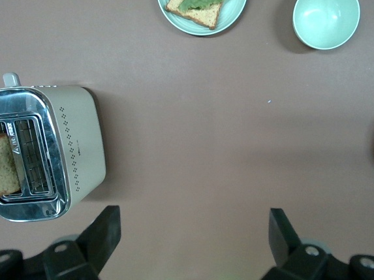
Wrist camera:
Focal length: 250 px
Aligning the TCP with the toaster at (x=49, y=151) requires a shift to the left.
The forward offset of the toaster at (x=49, y=151) from the gripper's fingertips along the gripper's axis is 283mm.
